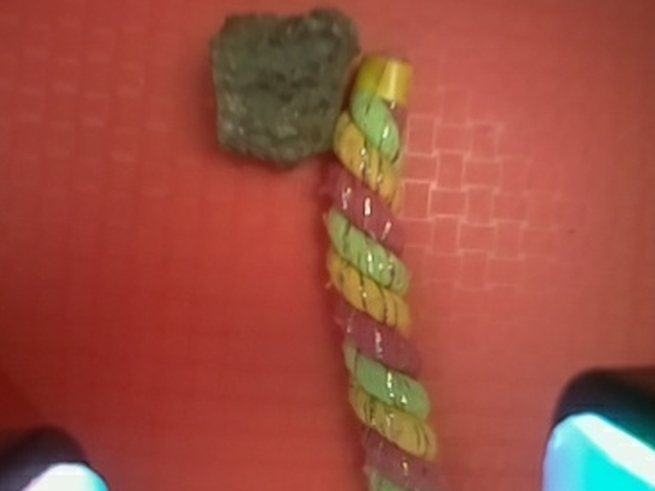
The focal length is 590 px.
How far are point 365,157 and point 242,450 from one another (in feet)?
0.261

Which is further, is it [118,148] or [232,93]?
[118,148]

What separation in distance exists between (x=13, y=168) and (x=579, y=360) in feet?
0.503

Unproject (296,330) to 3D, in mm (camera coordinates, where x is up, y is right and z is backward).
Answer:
(-21, -8, -149)

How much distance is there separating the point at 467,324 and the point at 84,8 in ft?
0.413

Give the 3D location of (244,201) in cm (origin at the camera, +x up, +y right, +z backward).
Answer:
(1.1, -2.1, -14.7)

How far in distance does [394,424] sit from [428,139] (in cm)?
7.0

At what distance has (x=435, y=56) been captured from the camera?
148mm

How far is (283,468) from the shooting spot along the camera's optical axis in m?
0.150

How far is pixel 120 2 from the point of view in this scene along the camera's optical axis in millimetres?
144

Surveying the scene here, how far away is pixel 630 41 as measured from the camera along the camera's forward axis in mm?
151

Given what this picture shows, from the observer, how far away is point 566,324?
0.502 feet

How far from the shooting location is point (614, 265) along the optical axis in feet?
0.502

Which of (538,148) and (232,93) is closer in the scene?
(232,93)

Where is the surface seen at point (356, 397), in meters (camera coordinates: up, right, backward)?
(-0.036, 0.007, -0.139)

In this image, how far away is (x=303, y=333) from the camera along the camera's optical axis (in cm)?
14.9

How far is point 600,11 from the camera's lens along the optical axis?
15.1 cm

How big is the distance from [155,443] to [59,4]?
0.113m

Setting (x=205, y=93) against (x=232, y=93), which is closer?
(x=232, y=93)

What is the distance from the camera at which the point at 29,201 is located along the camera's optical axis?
0.474 feet

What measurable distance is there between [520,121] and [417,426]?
3.18 inches
